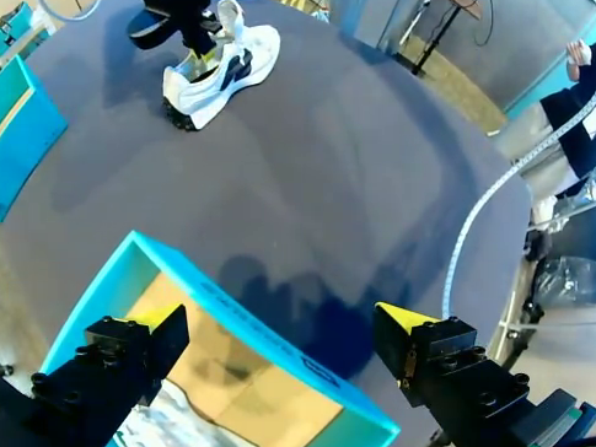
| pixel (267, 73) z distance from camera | 0.449m. |
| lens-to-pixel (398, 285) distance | 0.398m. |
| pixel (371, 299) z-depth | 0.387m. |
